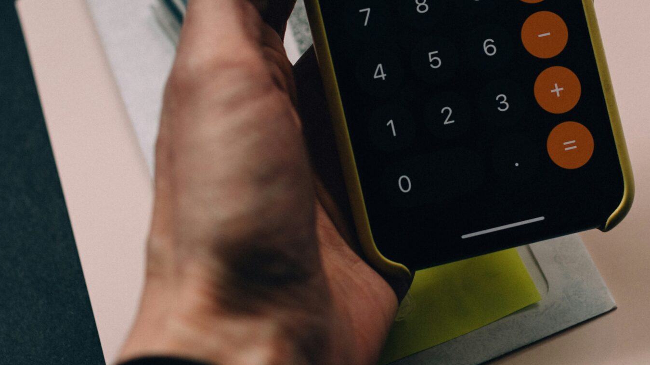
Q: Depth to the yellow sticky note, please. Use centimetres. Just the number.
A: 27.8
